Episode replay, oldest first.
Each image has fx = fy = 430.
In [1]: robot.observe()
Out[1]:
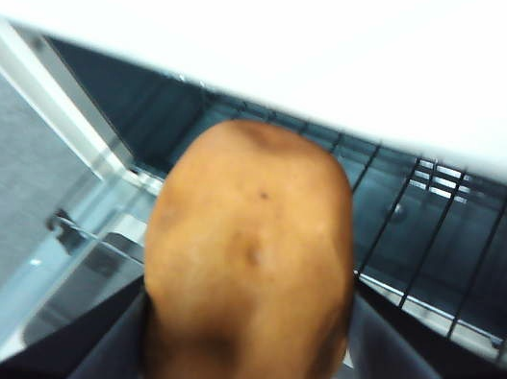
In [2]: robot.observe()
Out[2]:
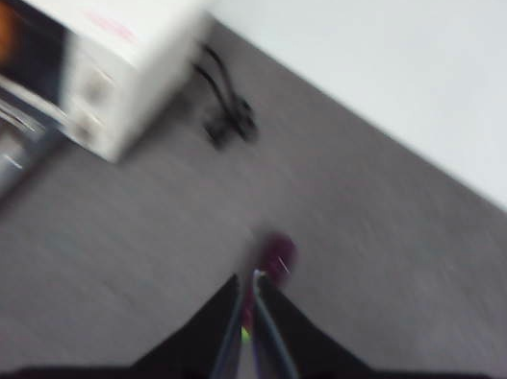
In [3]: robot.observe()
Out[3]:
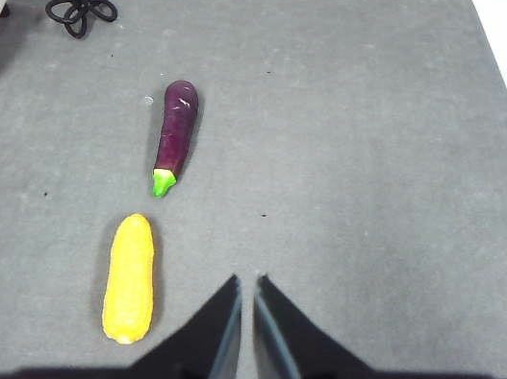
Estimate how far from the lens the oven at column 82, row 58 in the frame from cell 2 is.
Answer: 41.7 cm
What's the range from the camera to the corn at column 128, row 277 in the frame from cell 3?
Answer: 40.3 cm
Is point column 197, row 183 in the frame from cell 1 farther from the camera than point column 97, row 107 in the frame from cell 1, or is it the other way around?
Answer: point column 97, row 107 in the frame from cell 1
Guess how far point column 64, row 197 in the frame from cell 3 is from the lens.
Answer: 48.5 cm
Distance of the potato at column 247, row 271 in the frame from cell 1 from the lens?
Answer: 9.7 cm
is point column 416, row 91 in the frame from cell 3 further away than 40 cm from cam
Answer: yes
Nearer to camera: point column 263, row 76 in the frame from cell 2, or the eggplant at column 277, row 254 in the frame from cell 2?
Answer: the eggplant at column 277, row 254 in the frame from cell 2
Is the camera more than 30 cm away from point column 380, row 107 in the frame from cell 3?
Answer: yes
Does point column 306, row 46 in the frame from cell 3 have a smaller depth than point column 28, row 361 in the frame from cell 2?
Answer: no
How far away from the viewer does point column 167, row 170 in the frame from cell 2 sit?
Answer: 59.9 cm
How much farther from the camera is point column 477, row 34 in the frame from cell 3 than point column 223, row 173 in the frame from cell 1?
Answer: 64.9 cm
